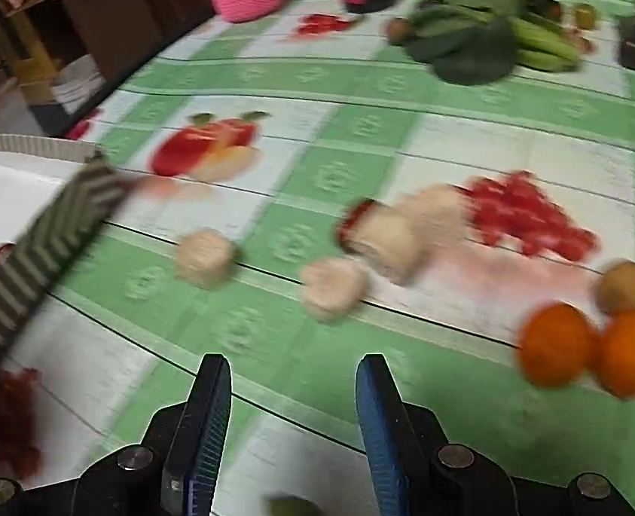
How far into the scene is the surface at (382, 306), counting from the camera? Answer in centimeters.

Approximately 19.8 cm

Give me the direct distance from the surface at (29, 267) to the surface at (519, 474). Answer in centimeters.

Approximately 25.6 cm

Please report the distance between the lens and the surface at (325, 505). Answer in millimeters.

Approximately 147 mm

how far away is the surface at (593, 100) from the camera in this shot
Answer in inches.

Approximately 10.1 in

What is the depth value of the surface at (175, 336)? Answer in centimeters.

Approximately 20.9 cm

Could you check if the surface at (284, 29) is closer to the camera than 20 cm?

No

